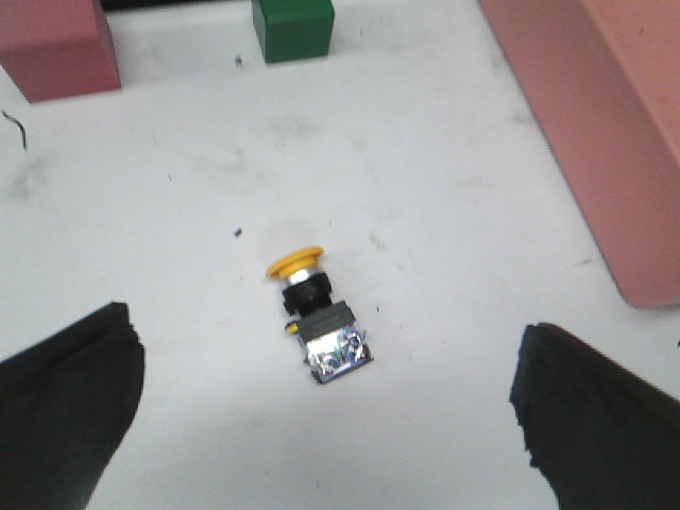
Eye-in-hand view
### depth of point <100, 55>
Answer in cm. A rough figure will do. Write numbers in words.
thirty-two centimetres

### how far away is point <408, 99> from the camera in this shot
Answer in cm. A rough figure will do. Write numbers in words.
thirty-nine centimetres

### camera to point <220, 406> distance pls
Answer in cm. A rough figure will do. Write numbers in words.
thirty centimetres

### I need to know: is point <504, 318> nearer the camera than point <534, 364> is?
nope

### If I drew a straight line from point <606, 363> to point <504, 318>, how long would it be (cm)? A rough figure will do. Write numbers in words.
twenty-seven centimetres

